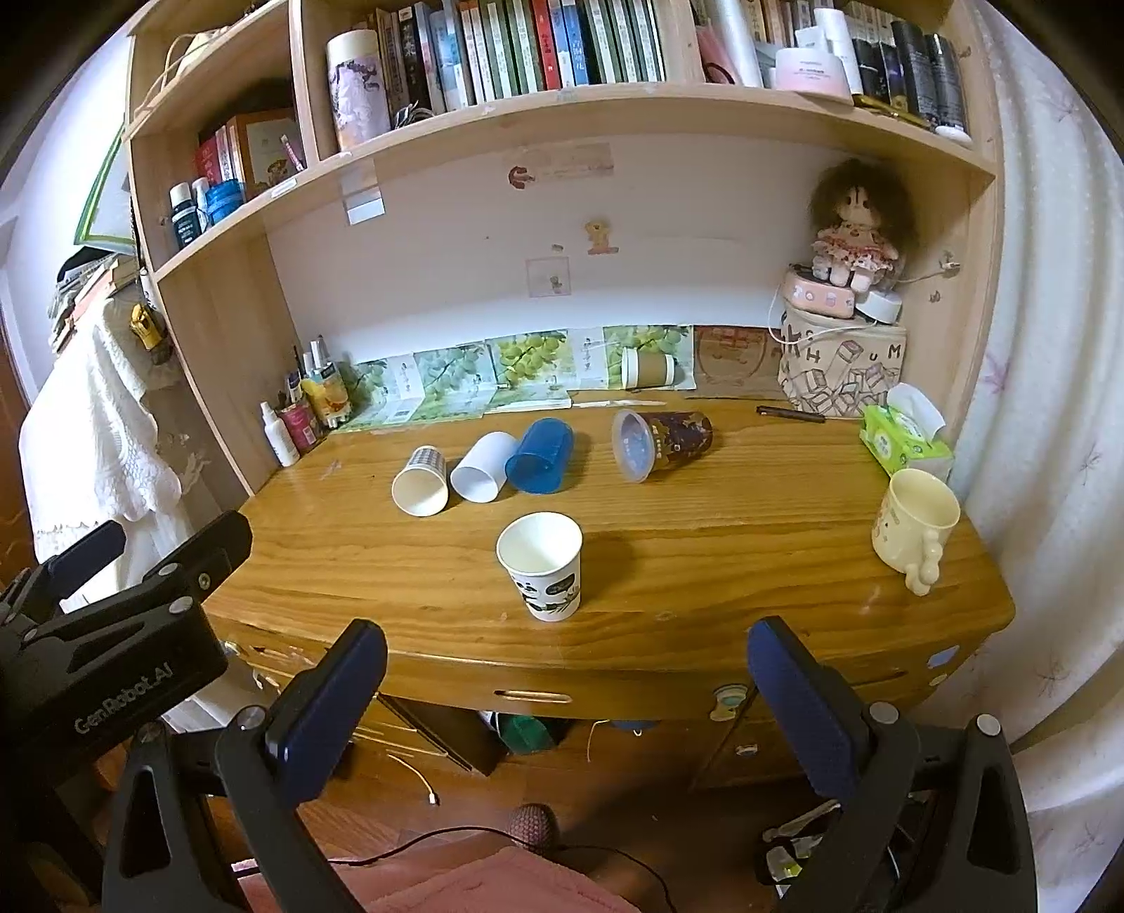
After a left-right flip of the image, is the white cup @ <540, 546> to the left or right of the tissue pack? right
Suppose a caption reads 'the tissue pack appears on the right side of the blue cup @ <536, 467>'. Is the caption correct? yes
